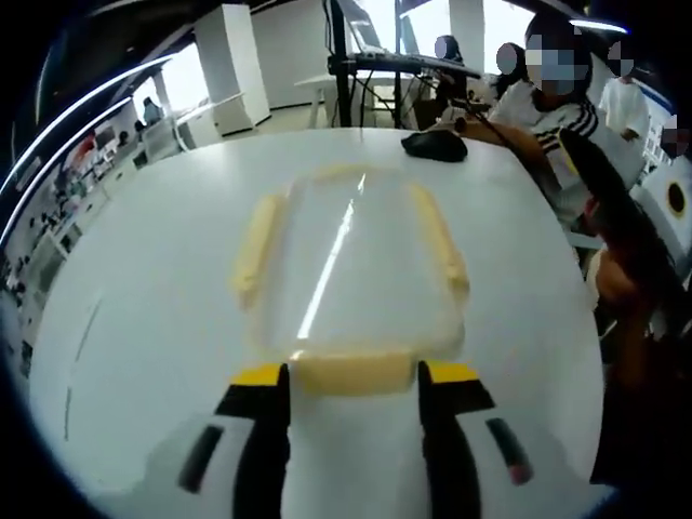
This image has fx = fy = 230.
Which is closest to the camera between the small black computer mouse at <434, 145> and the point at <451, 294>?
Going with the point at <451, 294>.
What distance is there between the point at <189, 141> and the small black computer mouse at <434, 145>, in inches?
Looks like 106.3 inches.
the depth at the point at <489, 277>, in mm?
The point at <489, 277> sits about 151 millimetres away.
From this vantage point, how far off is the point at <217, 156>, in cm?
Somewhere near 38.6 centimetres.
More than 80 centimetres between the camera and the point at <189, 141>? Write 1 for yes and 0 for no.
1
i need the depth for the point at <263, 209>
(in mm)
I'd estimate 230 millimetres.
